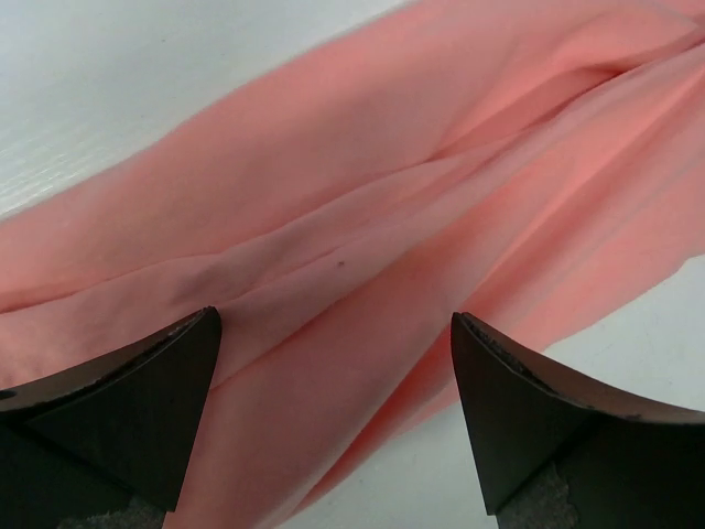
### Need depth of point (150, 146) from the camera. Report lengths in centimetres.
Roughly 15.3 centimetres.

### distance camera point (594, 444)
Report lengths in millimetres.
Depth: 62 millimetres.

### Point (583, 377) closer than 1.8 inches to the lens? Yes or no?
No

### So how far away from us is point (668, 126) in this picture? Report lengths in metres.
About 0.199 metres from the camera.

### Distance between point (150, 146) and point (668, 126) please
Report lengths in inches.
Around 8.9 inches.

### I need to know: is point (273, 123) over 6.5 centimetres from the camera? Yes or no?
Yes

